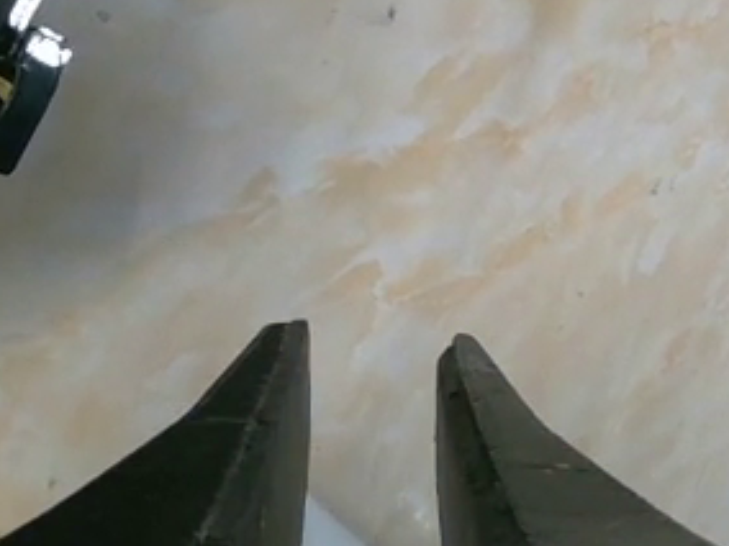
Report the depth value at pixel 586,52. 21.5cm
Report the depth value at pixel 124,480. 9.6cm
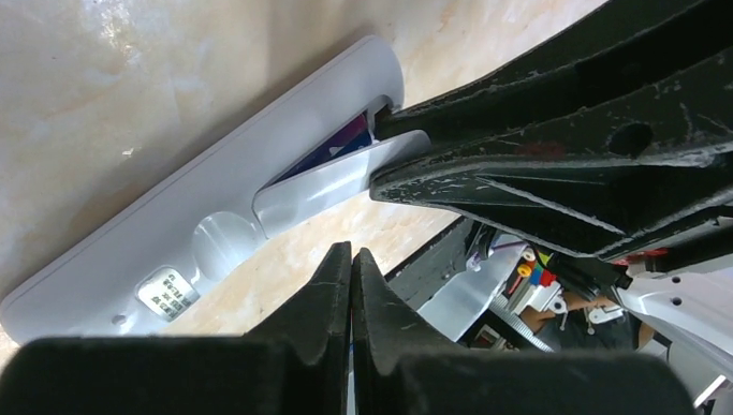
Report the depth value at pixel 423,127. 15.7cm
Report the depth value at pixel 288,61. 14.2cm
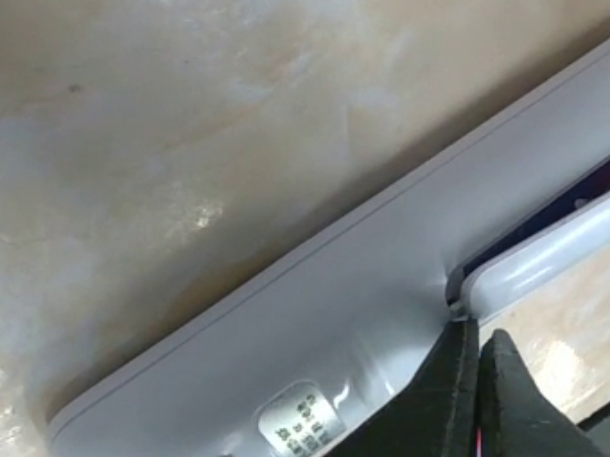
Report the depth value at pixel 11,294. 11.7cm
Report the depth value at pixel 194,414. 13.5cm
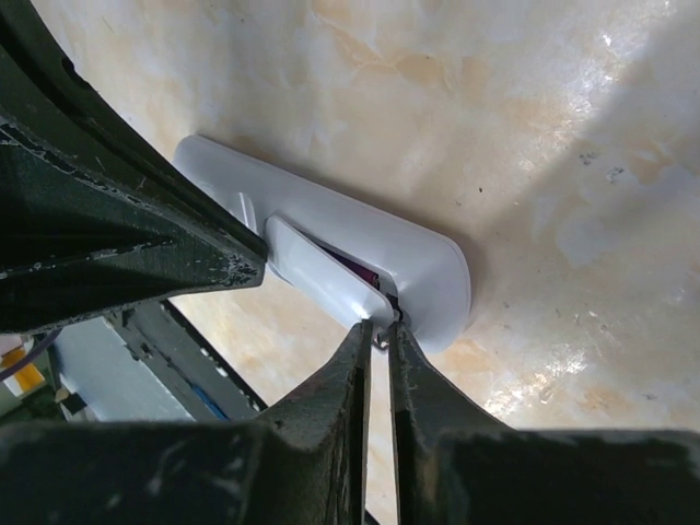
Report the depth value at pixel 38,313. 14.7cm
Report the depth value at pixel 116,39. 21.8cm
